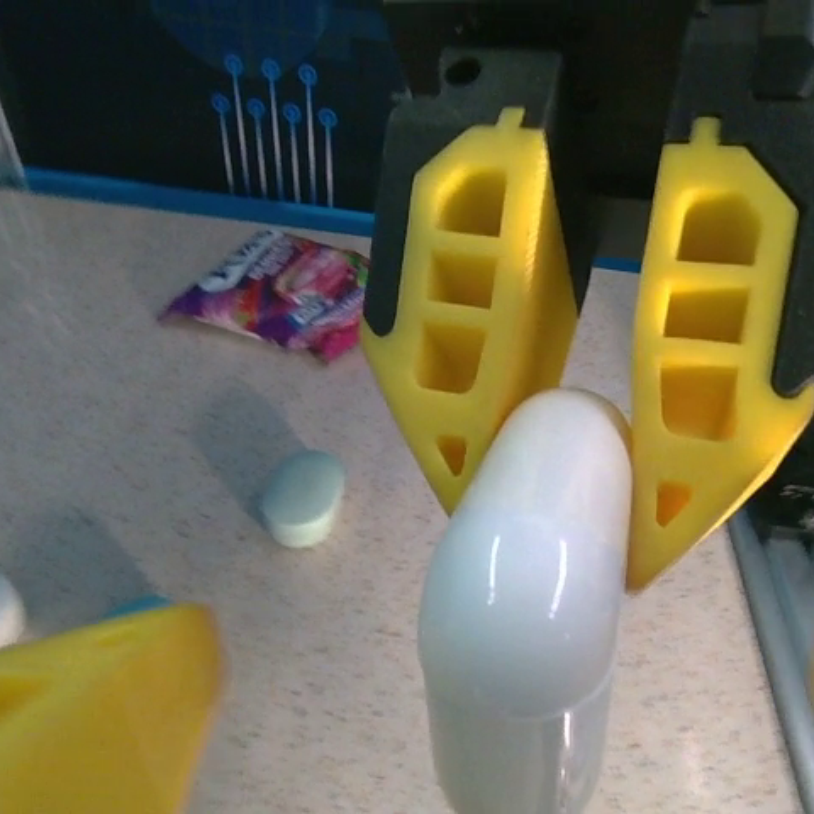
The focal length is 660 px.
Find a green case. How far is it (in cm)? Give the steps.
Location: (302, 497)
Endpoints: (282, 545), (322, 452)
Span in the image = sqrt((322 - 282)^2 + (545 - 452)^2) = 101 px
Physical span ≈ 5.9 cm
Depth = focal length * physical span / span in the image = 660 * 5.9 / 101 = 38.6 cm
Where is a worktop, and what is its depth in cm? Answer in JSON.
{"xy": [133, 424], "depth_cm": 42.8}
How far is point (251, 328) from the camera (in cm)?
50.0
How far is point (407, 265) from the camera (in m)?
0.10
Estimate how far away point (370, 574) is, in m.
0.36
